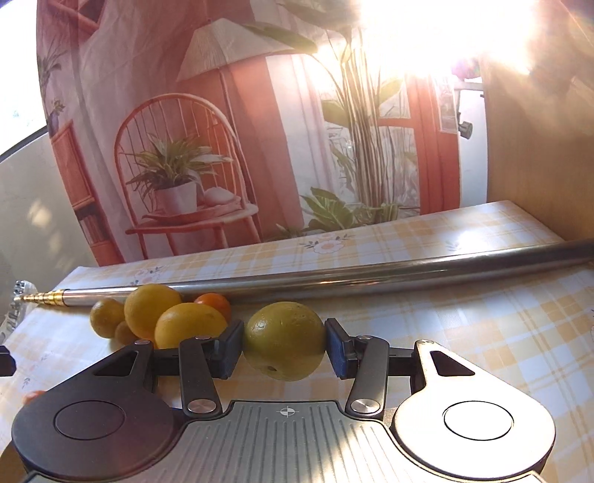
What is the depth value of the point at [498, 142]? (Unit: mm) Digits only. 327
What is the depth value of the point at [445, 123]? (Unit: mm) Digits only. 465
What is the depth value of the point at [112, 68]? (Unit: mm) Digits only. 521
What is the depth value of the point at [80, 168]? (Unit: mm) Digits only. 709
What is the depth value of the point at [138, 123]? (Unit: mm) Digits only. 606
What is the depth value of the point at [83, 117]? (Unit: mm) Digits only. 612
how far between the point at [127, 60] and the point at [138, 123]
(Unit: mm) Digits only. 198
